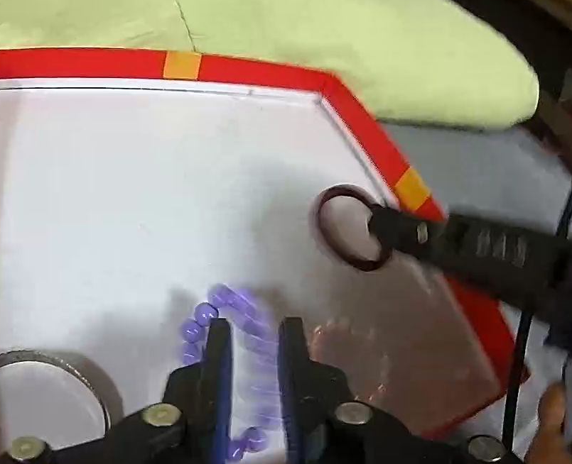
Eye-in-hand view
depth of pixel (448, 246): 5.9in
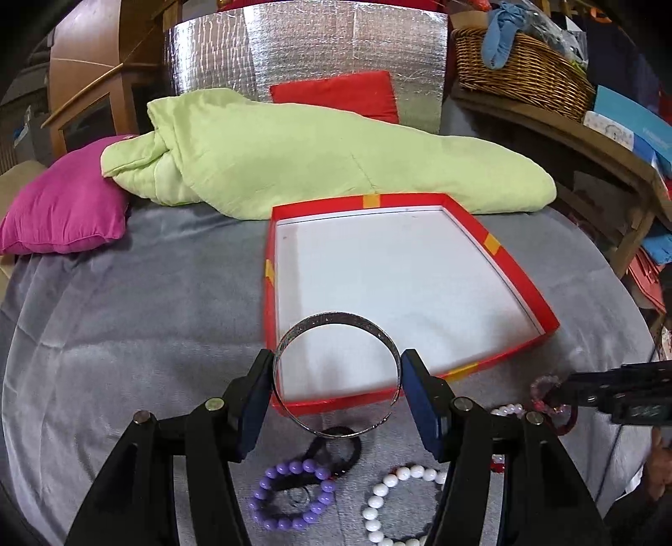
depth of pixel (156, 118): 11.2in
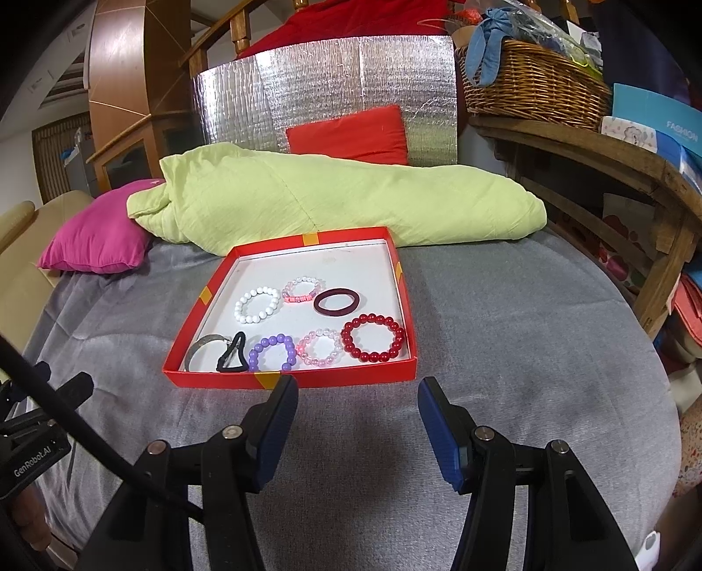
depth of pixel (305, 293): 13.5in
